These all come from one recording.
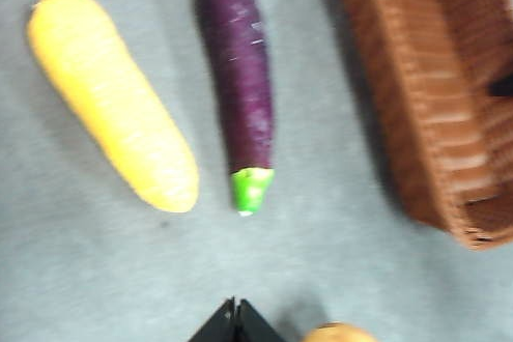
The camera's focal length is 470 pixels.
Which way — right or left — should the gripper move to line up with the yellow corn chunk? left
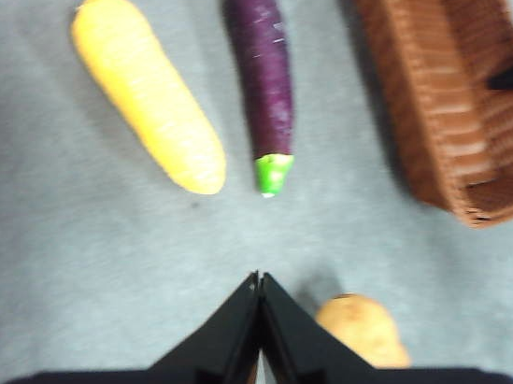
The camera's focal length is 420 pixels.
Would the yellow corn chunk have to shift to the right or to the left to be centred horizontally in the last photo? right
